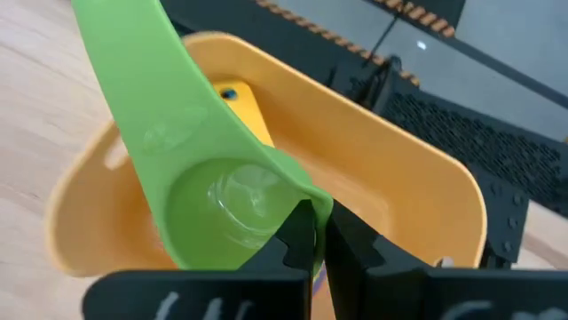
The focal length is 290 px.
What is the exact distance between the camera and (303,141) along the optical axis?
0.693ft

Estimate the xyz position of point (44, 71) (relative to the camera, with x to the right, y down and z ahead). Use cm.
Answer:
(-18.6, -7.0, 22.0)

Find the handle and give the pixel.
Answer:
[133, 80]

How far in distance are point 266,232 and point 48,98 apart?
208mm

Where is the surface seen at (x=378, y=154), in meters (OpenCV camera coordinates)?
(0.060, -0.005, 0.184)

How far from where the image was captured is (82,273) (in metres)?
0.13

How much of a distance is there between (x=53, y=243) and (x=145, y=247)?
0.258 feet

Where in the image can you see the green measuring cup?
(222, 209)

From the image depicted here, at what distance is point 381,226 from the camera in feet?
0.73

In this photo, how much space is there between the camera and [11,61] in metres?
0.22

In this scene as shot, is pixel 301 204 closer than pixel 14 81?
Yes

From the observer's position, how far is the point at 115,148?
149 mm

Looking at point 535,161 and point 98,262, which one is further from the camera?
point 535,161

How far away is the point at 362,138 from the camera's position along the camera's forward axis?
0.582 feet

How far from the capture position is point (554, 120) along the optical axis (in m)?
1.36

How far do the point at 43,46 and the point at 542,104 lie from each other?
6.046 ft

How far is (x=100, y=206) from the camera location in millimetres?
152

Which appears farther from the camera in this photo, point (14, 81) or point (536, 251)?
point (536, 251)

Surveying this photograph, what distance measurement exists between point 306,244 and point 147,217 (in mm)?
167
